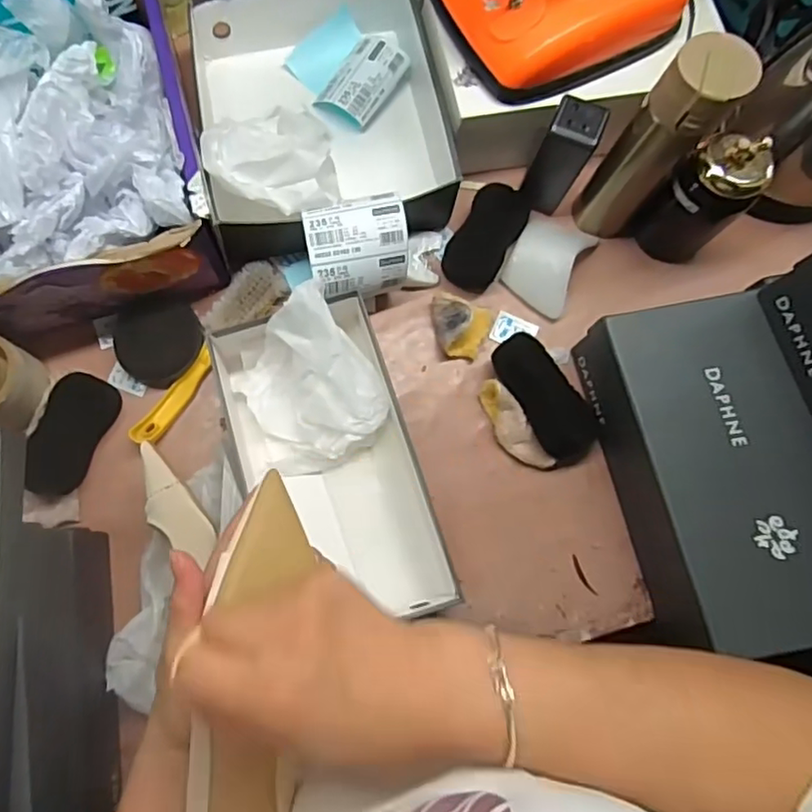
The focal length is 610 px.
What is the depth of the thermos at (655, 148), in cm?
57.9
